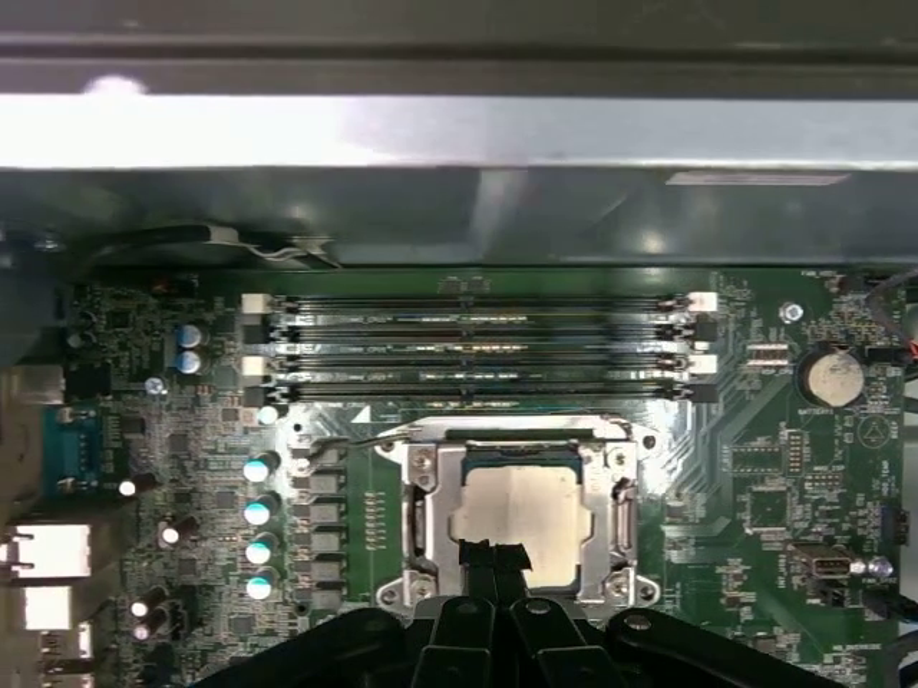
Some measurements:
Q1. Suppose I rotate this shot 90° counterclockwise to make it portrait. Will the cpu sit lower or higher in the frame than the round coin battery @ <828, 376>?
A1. Lower.

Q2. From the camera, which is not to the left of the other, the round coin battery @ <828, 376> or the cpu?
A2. The round coin battery.

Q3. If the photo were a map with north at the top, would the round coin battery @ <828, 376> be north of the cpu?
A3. Yes.

